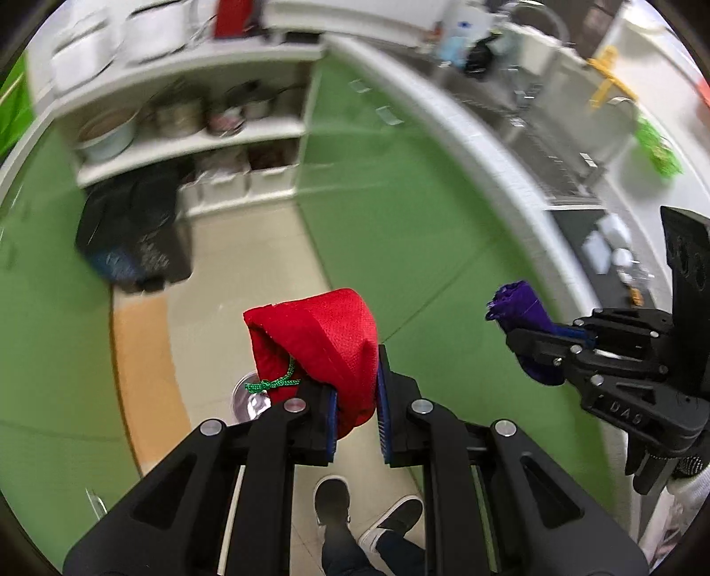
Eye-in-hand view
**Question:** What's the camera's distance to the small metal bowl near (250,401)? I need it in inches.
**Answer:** 29.9 in

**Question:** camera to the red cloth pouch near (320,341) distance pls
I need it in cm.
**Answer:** 8.8 cm

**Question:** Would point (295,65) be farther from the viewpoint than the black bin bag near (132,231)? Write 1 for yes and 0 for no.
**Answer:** 1

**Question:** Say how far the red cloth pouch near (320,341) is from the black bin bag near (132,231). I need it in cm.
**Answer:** 85.5 cm

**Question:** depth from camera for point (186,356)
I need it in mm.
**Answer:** 821 mm

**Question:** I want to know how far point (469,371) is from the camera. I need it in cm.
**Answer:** 45.4 cm

